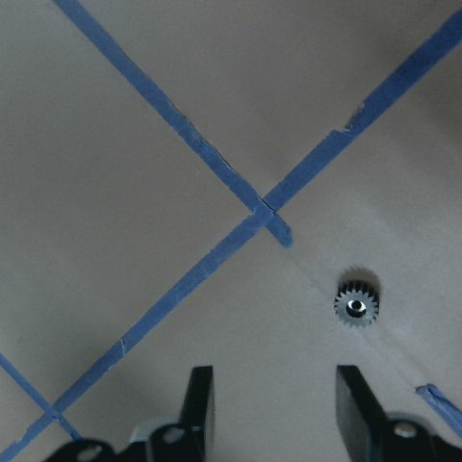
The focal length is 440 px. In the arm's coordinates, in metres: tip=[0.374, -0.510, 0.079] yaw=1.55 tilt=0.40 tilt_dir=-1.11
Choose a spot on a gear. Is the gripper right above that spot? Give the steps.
Gear: at (357, 302)
Going straight down, the gripper lands at: (320, 299)
Gap right in the picture ~ 0.019 m
Gap up in the picture ~ 0.000 m
Picture right, in the arm's axes = (cos(yaw), sin(yaw)) = (cos(1.55), sin(1.55)) = (0.021, 1.000)
Picture up, in the arm's axes = (-sin(yaw), cos(yaw)) = (-1.000, 0.021)
Move = gap right * picture right + gap up * picture up = 0.019 * (0.021, 1.000) + 0.000 * (-1.000, 0.021) = (0.000, 0.019) m
Goal = tip + move = (0.374, -0.510) + (0.000, 0.019) = (0.374, -0.491) m
Length of the move = sqrt(0.000**2 + 0.019**2) = 0.019 m
Lined up (within 0.02 m)? 0.019 < 0.02, so yes
